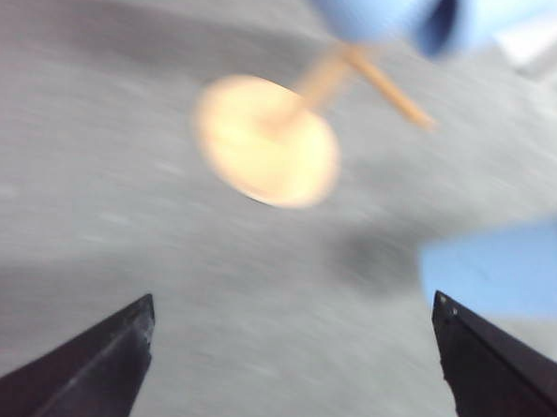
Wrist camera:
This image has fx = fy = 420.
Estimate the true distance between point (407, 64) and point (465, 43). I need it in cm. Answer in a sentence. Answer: As the crow flies, point (407, 64) to point (465, 43) is 38.7 cm.
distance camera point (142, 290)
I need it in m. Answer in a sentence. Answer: From the lens, point (142, 290) is about 0.323 m away.
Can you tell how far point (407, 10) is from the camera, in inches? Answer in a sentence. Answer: Along the camera's viewing axis, point (407, 10) is 10.1 in out.
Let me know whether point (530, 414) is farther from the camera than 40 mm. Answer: Yep.
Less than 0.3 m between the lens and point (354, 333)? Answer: Nope.
